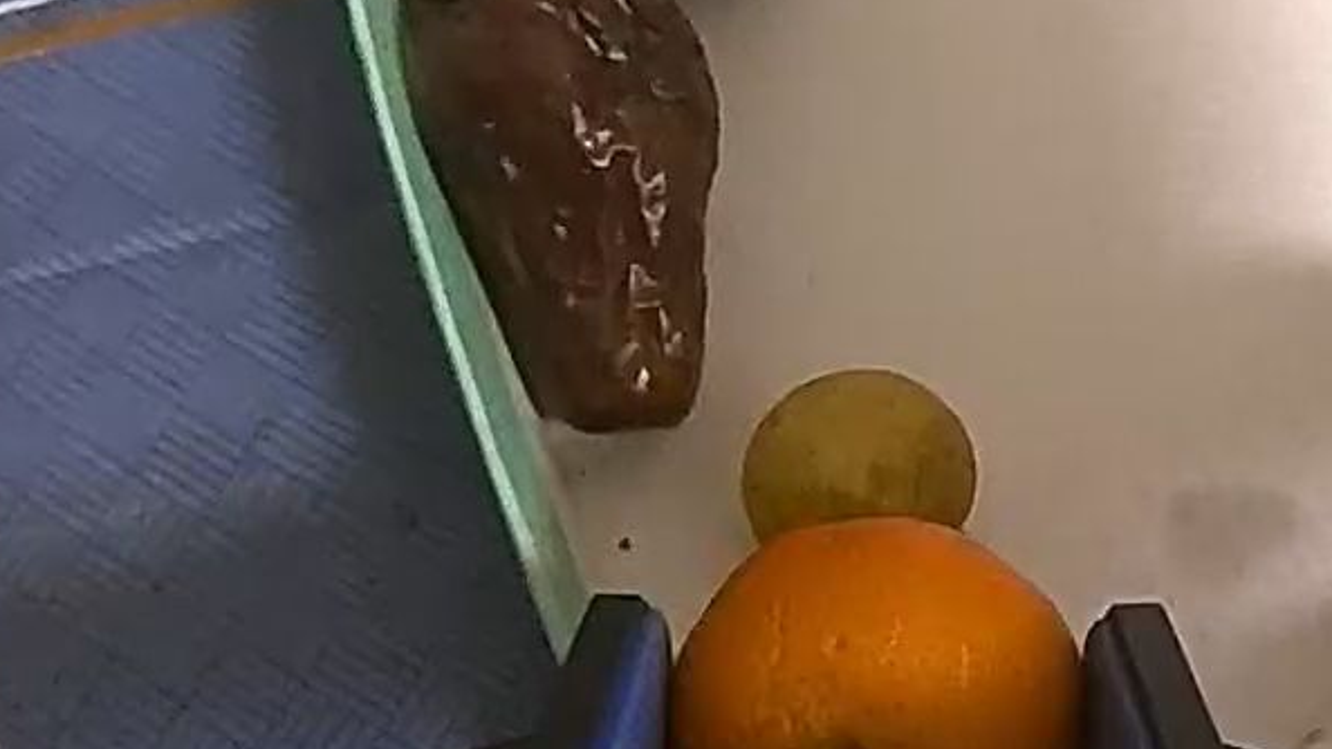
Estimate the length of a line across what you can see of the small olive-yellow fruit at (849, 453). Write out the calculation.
Physical span: about 2.6 cm
Edges: (742, 463), (972, 442)
Span in the image = sqrt((972 - 742)^2 + (463 - 442)^2) = 231 px
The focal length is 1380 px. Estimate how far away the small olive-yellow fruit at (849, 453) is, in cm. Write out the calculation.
Depth = focal length * physical span / span in the image = 1380 * 2.6 / 231 = 15.5 cm
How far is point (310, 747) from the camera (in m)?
0.146
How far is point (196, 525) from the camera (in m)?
0.152
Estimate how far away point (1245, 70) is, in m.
0.198
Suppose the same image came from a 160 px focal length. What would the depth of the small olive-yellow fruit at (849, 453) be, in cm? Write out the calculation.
Depth = focal length * physical span / span in the image = 160 * 2.6 / 231 = 1.8 cm
